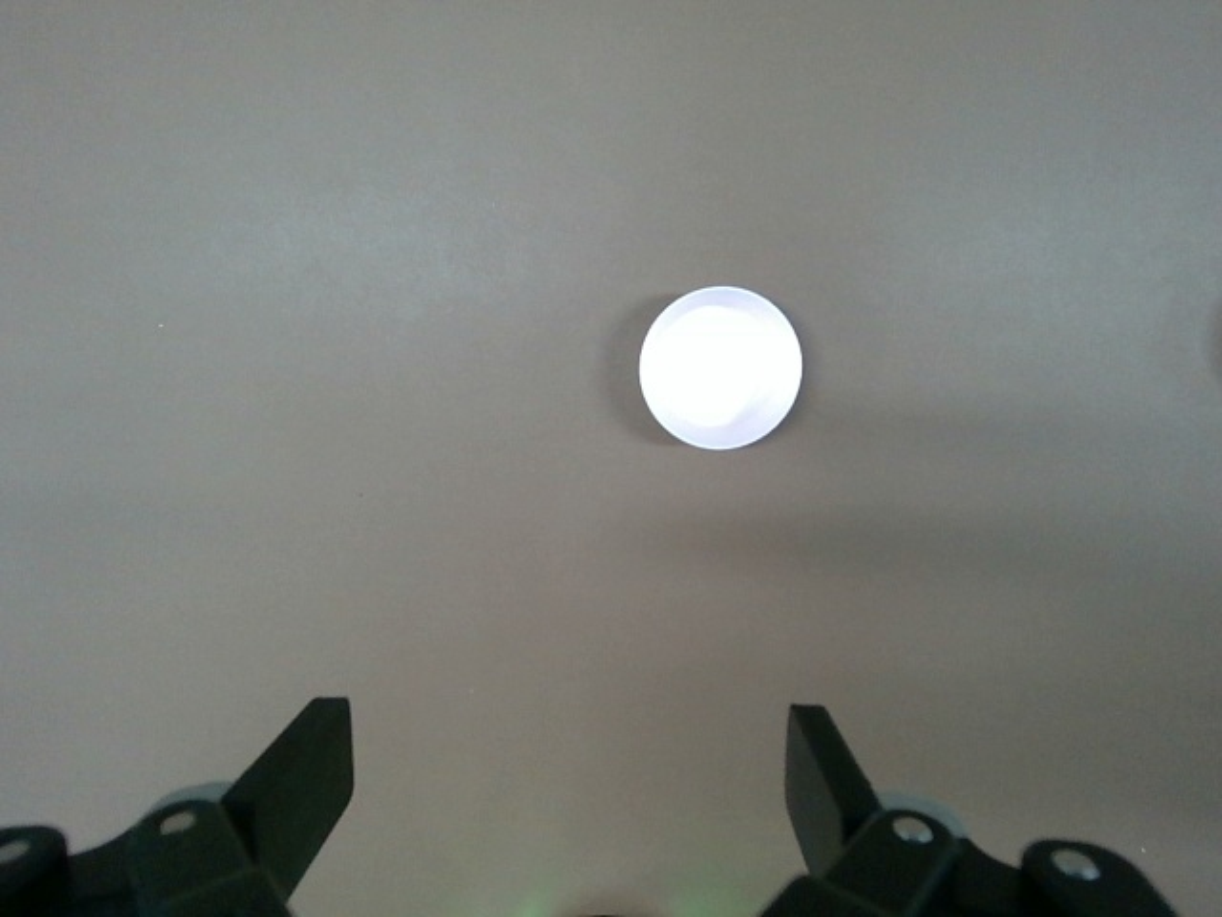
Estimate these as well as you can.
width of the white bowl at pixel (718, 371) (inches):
4.8
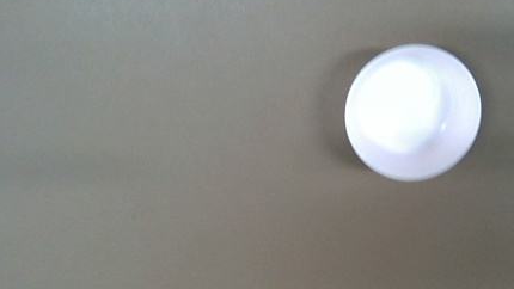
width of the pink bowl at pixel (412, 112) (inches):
4.8
